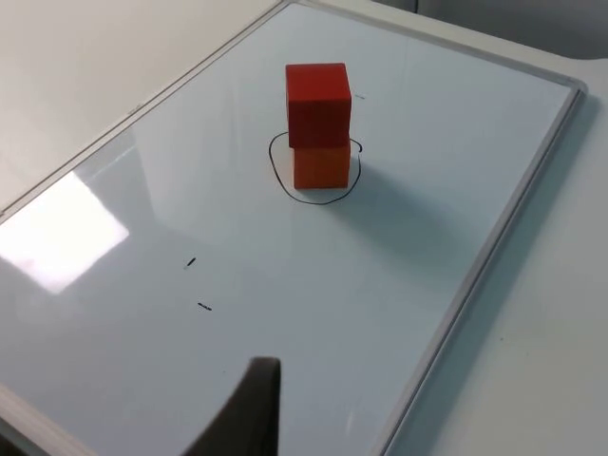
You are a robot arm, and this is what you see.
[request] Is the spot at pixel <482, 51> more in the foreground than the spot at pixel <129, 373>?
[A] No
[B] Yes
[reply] A
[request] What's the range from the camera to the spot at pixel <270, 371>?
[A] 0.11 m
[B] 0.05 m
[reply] A
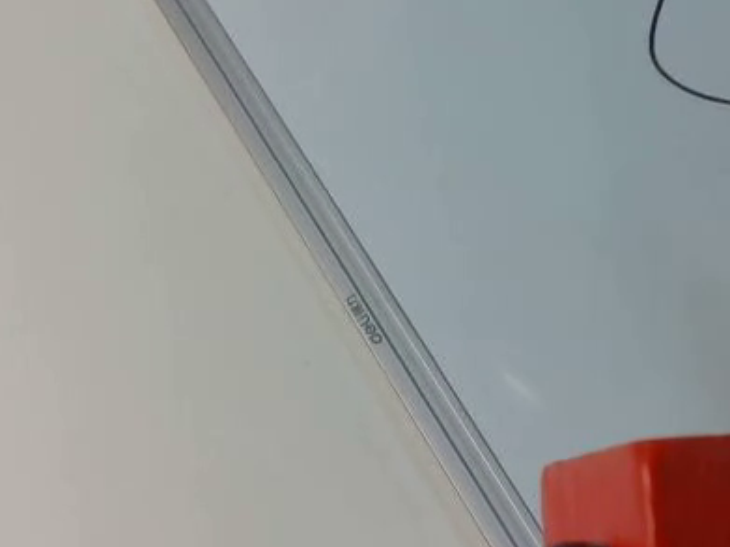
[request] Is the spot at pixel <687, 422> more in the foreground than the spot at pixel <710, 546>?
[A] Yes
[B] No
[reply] B
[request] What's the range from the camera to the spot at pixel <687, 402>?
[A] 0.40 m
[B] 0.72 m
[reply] A
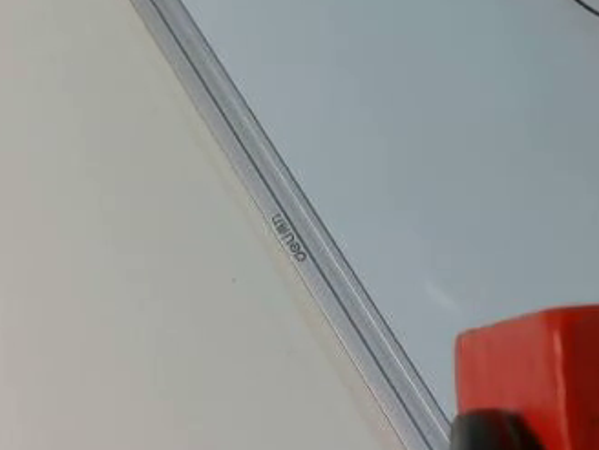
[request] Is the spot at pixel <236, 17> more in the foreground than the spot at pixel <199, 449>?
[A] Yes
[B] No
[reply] B
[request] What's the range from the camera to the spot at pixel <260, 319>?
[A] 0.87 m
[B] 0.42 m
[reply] B
